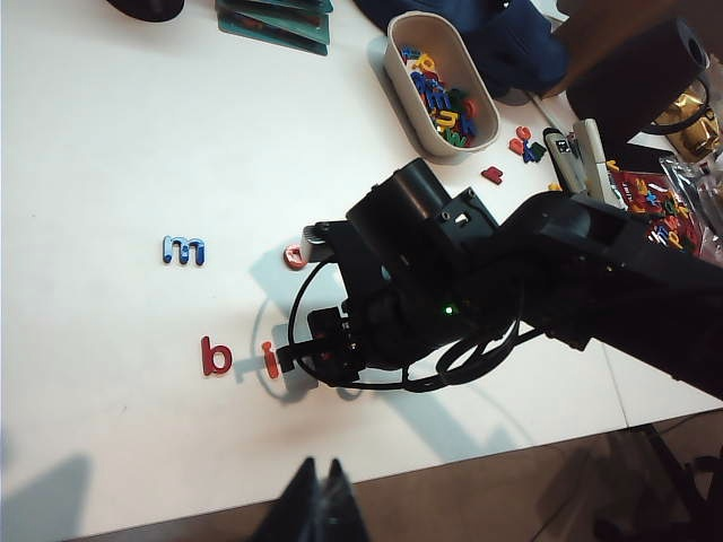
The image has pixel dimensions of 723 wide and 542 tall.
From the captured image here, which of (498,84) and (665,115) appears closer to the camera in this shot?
(498,84)

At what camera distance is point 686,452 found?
1795 mm

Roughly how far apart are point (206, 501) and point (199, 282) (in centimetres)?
17.5

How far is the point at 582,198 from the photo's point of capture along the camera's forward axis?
271 millimetres

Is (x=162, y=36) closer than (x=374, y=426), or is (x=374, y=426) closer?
(x=374, y=426)

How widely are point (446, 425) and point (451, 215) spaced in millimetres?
293

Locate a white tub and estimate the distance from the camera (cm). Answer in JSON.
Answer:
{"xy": [398, 71], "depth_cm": 61.5}

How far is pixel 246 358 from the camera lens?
44.0 cm

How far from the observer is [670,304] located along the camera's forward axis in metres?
0.227

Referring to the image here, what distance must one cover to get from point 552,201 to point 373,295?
152 millimetres

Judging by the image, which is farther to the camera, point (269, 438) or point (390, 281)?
point (269, 438)

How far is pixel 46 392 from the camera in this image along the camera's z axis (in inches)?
14.32

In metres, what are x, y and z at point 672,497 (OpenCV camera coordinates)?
(1.013, 0.757, 1.728)

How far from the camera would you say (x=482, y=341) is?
0.937 ft

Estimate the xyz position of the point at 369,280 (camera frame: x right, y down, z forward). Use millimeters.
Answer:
(-1, 6, 388)

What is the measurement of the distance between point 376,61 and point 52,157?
0.399m

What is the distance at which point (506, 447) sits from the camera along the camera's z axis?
1.770ft

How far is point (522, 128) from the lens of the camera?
758mm
